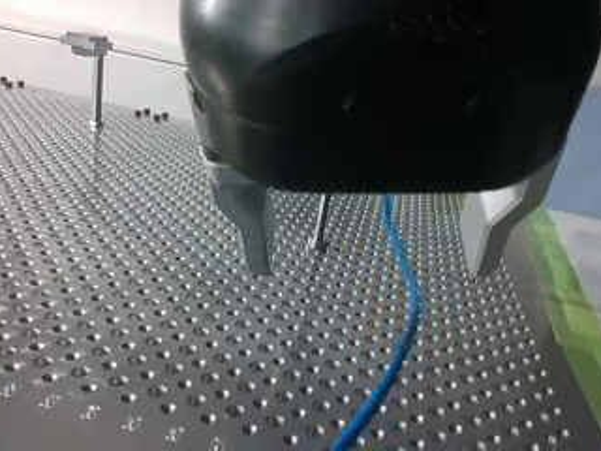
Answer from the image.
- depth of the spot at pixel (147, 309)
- The spot at pixel (147, 309) sits about 35.4 cm away.
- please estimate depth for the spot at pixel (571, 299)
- Depth: 48.1 cm.
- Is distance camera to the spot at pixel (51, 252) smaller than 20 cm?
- no
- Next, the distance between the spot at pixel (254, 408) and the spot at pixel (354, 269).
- The distance is about 20.1 cm.
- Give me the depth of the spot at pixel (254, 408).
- Looks like 28.1 cm.
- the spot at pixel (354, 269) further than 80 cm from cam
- no
